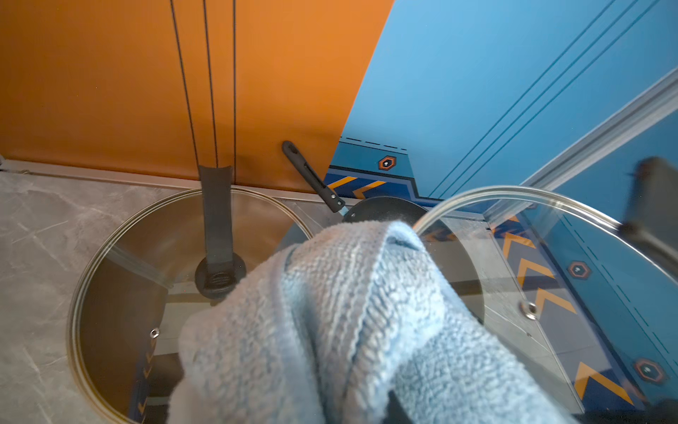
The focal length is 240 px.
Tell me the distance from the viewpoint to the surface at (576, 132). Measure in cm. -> 56cm
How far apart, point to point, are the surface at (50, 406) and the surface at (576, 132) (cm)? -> 103cm
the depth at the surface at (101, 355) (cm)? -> 26cm
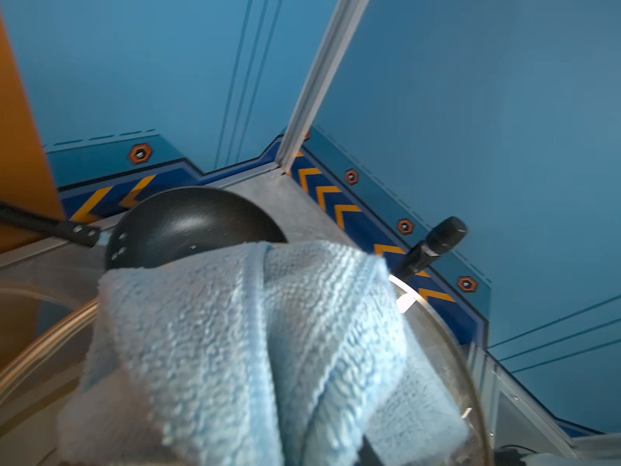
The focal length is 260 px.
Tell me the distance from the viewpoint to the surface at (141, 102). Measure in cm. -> 40cm
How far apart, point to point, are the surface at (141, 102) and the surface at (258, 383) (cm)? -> 49cm
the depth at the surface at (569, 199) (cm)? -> 52cm
